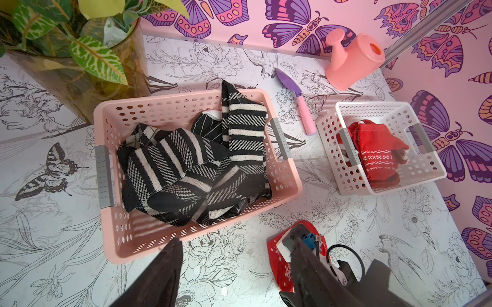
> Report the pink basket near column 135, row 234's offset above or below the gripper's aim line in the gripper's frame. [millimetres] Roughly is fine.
151 mm down.
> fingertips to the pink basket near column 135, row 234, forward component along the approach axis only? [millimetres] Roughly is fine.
128 mm.
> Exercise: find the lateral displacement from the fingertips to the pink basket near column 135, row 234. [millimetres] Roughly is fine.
164 mm left.
